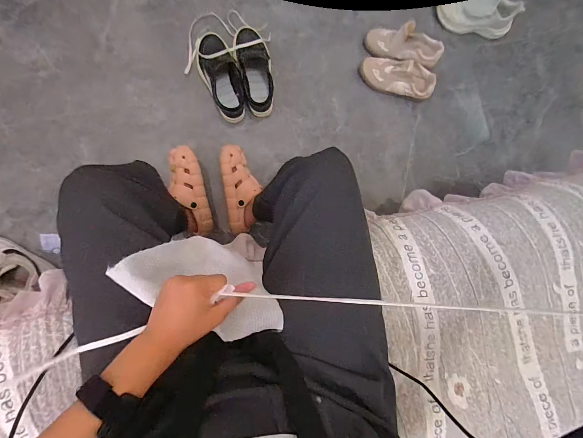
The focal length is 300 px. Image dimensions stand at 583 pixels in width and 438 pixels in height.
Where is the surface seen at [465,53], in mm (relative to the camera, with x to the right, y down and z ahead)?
(551, -524, 954)

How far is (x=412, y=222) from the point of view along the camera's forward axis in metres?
0.543

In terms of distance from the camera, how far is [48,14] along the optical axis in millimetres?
830

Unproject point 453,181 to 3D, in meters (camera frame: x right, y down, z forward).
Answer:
(0.510, -0.118, 0.945)

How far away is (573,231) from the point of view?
51.1 cm

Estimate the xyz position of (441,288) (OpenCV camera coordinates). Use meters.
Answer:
(0.244, 0.113, 0.485)

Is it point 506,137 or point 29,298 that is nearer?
point 29,298

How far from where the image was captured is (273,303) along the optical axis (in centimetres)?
40.0

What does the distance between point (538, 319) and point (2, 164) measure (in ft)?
4.182

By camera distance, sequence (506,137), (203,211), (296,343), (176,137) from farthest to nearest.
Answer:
1. (506,137)
2. (176,137)
3. (203,211)
4. (296,343)

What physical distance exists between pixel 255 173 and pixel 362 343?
619 millimetres

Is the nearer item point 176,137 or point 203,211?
point 203,211

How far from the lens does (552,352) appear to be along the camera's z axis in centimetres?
50.6

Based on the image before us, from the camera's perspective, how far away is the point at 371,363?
385mm

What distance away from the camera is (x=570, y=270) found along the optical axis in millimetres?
502

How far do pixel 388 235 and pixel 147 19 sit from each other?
2.894ft

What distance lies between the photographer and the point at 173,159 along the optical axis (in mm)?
769

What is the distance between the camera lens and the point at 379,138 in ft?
2.934

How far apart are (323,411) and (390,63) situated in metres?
0.937

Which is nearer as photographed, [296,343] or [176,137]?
[296,343]

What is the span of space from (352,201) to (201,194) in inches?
18.48

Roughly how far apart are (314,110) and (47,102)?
2.418 ft

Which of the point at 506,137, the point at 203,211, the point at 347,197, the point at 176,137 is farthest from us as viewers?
the point at 506,137
